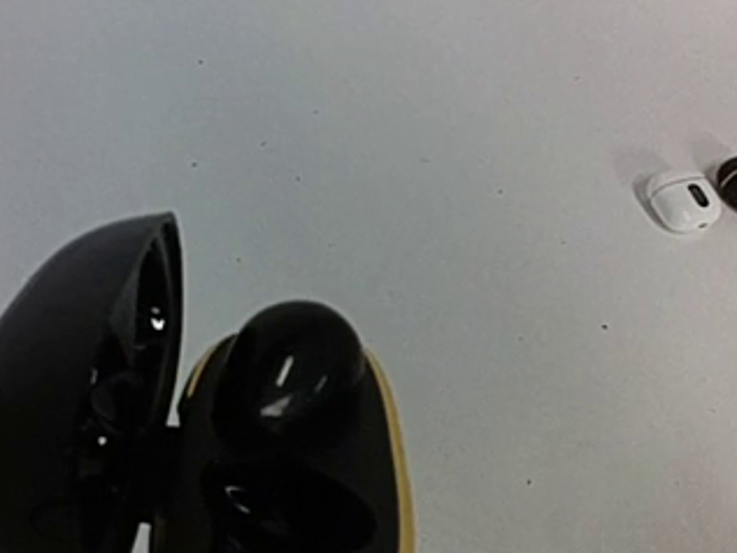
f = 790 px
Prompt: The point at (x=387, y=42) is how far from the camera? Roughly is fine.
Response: About 54 centimeters

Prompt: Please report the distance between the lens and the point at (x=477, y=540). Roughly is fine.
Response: About 35 centimeters

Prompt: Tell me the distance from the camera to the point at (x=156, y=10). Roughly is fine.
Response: About 50 centimeters

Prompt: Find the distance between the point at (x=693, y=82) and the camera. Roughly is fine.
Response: About 63 centimeters

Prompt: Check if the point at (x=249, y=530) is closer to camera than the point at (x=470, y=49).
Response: Yes

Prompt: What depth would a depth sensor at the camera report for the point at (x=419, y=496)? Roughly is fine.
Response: About 35 centimeters

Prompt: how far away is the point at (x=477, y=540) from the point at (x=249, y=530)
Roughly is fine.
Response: About 30 centimeters

